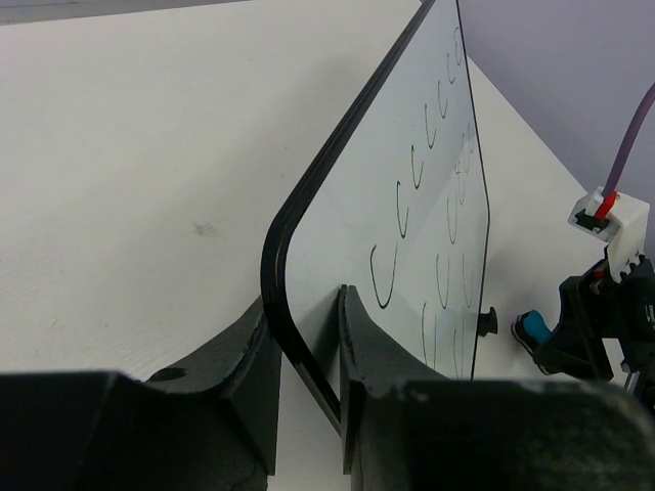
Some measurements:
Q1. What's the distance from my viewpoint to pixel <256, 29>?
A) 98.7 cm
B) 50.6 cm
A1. B

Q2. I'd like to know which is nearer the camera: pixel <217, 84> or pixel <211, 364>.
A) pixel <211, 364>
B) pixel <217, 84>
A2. A

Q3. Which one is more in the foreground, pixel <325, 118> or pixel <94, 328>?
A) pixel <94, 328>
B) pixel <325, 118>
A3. A

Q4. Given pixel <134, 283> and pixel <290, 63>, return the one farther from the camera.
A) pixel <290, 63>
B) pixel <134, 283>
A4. A

